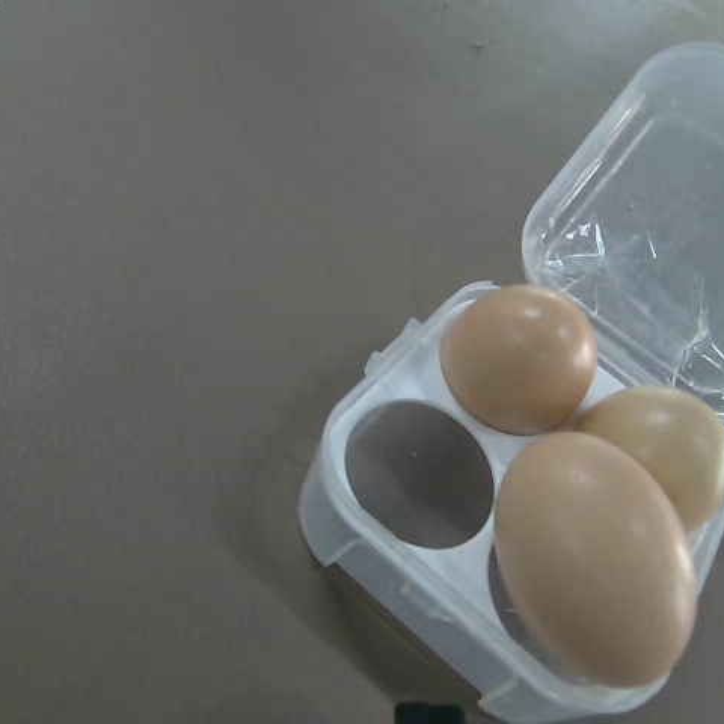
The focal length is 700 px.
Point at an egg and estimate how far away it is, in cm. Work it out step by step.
Pixel: (596, 566)
Edge pixels: (535, 442), (654, 679)
Apparent size = √((654 − 535)² + (679 − 442)²) = 265 px
True size ≈ 5.5 cm
Distance from the camera = focal length × true size ÷ apparent size = 700 × 5.5 ÷ 265 = 14.5 cm
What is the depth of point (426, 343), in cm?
20.0
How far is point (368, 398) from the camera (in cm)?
19.2
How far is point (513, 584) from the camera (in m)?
0.156
